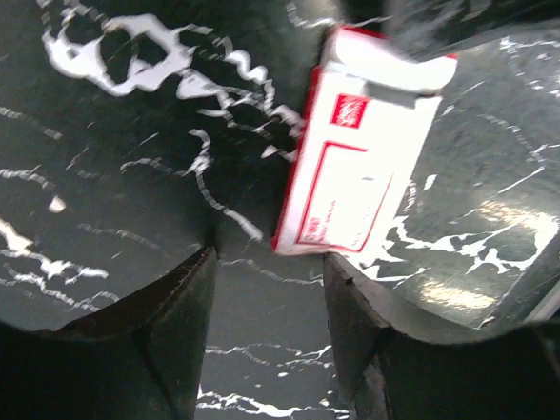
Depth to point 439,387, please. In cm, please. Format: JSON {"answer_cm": 5.4}
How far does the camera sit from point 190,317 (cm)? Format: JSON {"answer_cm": 10.1}
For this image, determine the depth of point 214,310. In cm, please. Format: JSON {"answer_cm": 16.8}
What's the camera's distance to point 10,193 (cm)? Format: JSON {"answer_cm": 13.5}
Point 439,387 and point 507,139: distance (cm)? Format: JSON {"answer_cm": 11.3}
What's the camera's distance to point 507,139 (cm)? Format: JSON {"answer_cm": 13.5}
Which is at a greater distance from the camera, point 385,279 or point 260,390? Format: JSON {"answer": "point 260,390"}
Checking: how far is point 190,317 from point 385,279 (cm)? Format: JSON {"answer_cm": 9.5}
